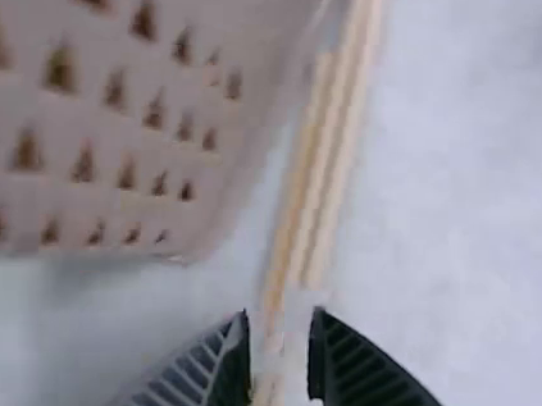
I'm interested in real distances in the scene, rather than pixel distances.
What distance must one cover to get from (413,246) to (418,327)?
25 millimetres

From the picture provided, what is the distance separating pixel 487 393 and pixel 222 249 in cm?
9.6

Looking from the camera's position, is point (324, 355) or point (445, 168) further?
point (445, 168)

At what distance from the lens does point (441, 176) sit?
17.9 cm

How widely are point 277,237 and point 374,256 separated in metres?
0.033

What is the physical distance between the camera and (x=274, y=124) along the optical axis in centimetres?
19.4

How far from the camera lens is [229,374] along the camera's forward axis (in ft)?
0.377

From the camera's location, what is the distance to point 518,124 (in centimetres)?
17.3

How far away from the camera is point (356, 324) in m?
0.183

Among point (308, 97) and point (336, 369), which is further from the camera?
point (308, 97)

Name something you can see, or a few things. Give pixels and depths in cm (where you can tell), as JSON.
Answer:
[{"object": "basket", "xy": [67, 89]}, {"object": "loose wooden chopsticks", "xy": [340, 128], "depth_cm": 18.7}]

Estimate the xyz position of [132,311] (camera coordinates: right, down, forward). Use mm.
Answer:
(-50, 39, 207)

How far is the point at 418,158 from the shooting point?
18.1 cm

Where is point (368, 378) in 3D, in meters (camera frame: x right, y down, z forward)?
(0.019, 0.033, 0.109)

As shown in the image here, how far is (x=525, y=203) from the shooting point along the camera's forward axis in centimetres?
17.1

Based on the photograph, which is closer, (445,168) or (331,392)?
(331,392)

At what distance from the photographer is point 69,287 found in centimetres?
21.5

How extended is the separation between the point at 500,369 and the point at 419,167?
0.066 m
